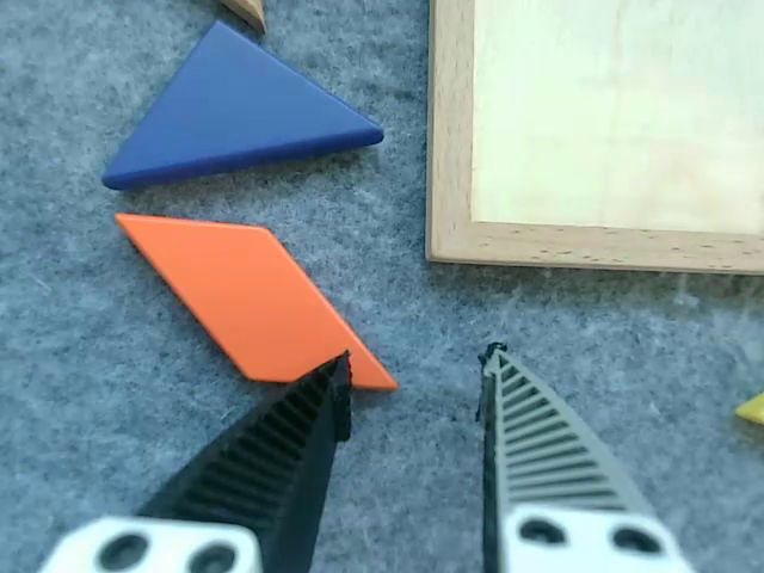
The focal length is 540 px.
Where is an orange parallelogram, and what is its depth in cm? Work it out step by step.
Position in the image: (252, 293)
Endpoints: (212, 338), (299, 265)
Size in pixels = sqrt((299 - 212)^2 + (338 - 265)^2) = 114 px
Actual size: about 2.5 cm
Distance from the camera = focal length * actual size / size in pixels = 540 * 2.5 / 114 = 11.8 cm
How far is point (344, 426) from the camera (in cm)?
11.7
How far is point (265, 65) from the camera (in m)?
0.125
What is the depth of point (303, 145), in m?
0.125
